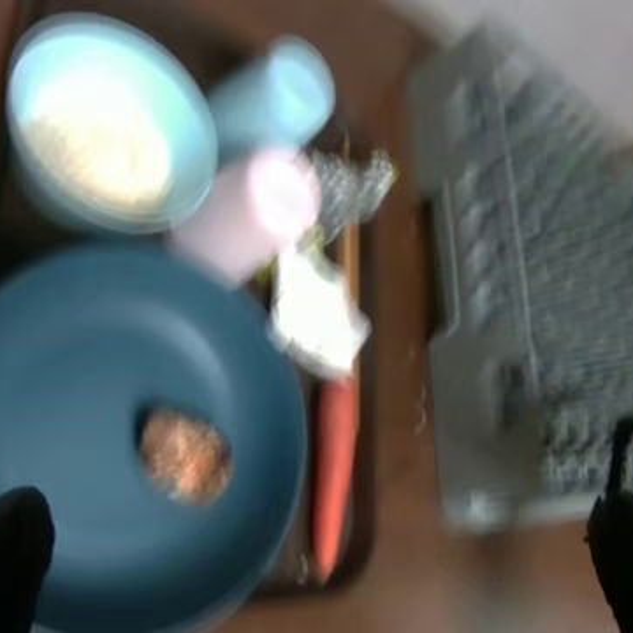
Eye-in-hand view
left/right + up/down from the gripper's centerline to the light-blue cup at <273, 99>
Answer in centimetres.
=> 3.4 centimeters to the left and 3.7 centimeters up.
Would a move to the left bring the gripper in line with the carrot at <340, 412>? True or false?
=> False.
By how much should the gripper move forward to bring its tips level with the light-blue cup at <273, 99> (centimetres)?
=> 31.7 centimeters.
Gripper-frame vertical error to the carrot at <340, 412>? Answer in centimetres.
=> 17.0 centimeters down.
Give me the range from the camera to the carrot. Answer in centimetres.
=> 41.1 centimeters.
